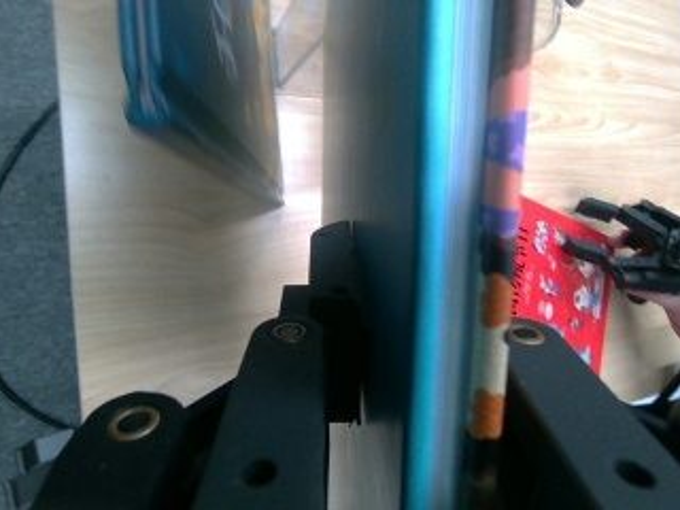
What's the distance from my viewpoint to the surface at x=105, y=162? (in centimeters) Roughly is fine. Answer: I'd estimate 31 cm.
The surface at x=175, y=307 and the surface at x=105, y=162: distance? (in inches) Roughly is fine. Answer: Looks like 4 in.
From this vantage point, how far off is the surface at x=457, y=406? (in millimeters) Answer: 58 mm.
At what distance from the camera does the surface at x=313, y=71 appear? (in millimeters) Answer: About 382 mm.
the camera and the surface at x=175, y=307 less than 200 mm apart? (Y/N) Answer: N
